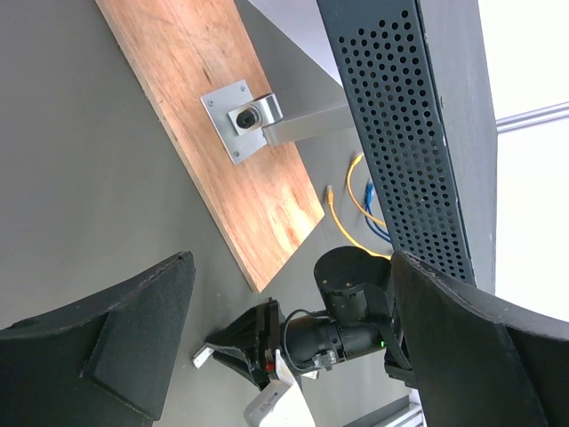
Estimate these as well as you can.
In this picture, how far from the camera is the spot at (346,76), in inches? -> 6.8 in
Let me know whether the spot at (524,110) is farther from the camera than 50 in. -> nope
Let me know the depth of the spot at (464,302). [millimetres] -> 88 mm
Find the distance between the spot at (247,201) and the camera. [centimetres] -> 49.3 cm
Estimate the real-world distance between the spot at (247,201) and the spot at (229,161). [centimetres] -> 6.1 cm
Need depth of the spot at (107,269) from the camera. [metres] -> 0.343 m
